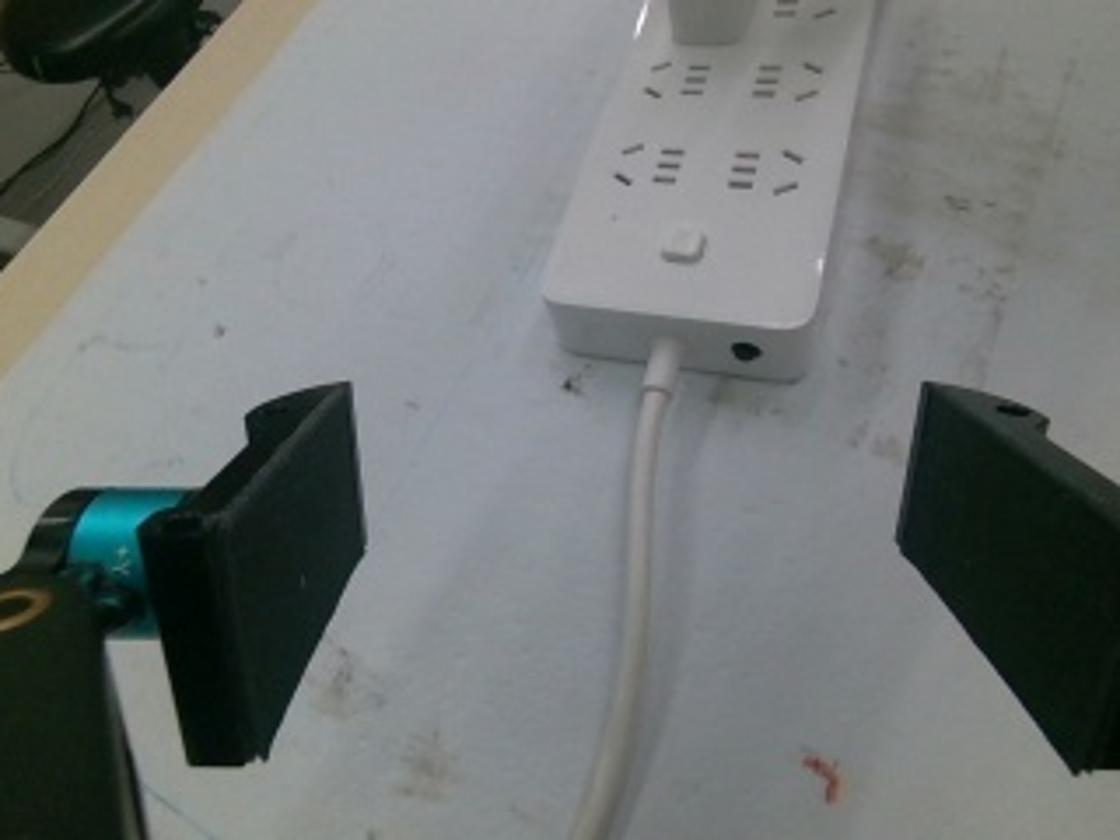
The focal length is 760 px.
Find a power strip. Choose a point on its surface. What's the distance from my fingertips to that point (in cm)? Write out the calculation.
Where the fingertips would meet: pixel (628, 470), depth ≈ 11.4 cm
Power strip: pixel (694, 236), depth ≈ 23.7 cm
Ahead = object depth - fingertip depth = 23.7 - 11.4 = 12.3 cm
Right of the fingertips ≈ 3.1 cm
Down from the fingertips ≈ -6.5 cm
Distance = √(ahead² + right² + down²) = √(12.3² + 3.1² + (-6.5)²) = 14.3 cm
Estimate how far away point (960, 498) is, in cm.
9.6
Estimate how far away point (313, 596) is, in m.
0.090
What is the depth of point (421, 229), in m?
0.311
